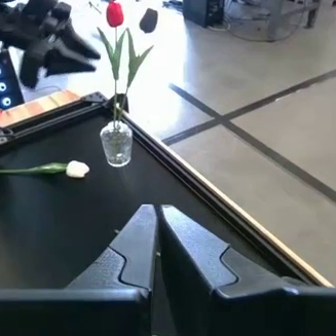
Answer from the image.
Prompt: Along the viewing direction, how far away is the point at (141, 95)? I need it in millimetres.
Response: 2554 millimetres

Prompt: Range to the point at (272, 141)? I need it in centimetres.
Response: 216.0 centimetres

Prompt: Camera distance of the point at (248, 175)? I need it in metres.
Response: 1.942 metres

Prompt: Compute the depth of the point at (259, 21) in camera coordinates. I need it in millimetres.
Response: 3481 millimetres

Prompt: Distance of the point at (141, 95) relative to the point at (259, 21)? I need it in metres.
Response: 1.735 metres

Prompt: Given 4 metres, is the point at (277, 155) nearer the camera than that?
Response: Yes

